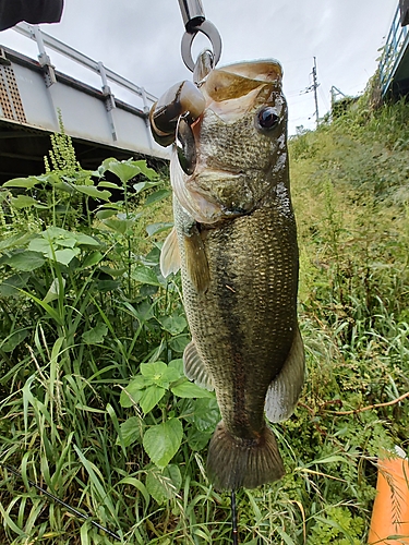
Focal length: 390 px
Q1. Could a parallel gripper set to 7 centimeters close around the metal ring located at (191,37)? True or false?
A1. true

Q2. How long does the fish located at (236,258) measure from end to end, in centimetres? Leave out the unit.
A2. 37.9

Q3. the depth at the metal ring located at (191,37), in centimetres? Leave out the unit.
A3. 33.7

